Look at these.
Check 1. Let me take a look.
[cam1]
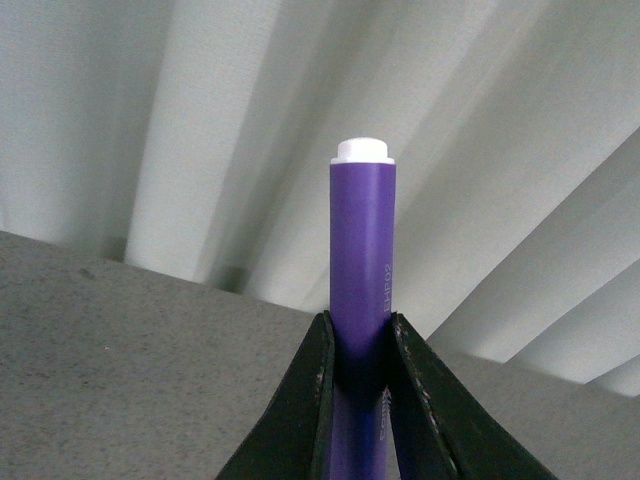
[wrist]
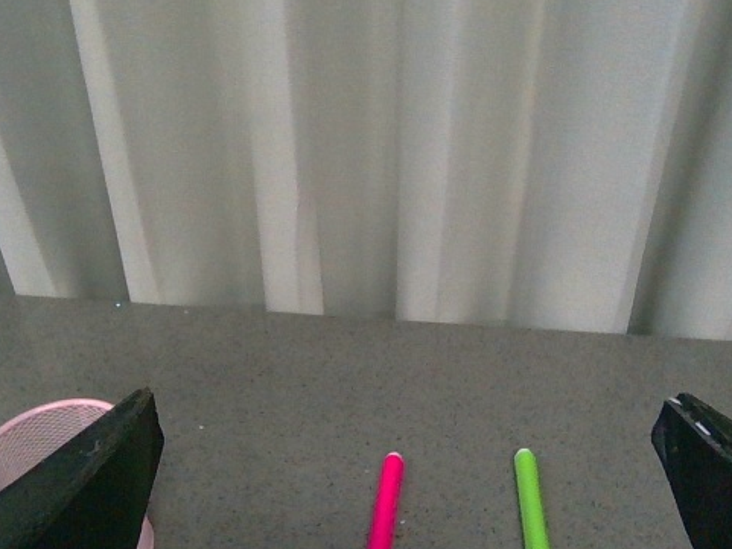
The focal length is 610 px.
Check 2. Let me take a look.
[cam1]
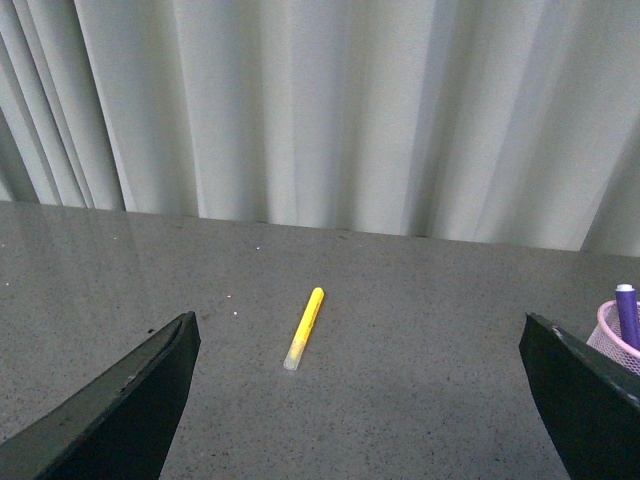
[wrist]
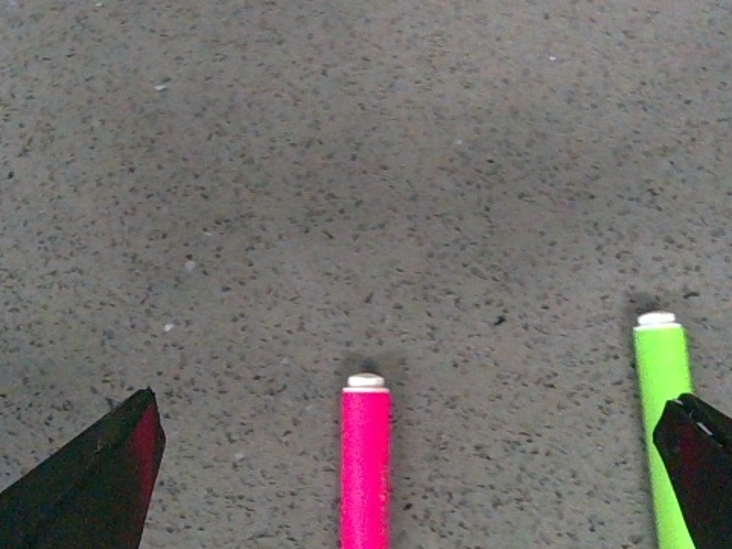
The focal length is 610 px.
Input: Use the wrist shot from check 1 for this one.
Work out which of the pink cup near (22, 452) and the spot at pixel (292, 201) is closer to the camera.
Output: the pink cup near (22, 452)
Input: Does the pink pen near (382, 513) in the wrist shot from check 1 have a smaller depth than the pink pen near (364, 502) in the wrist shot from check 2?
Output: no
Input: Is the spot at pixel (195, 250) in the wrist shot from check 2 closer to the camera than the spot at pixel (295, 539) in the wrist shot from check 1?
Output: yes
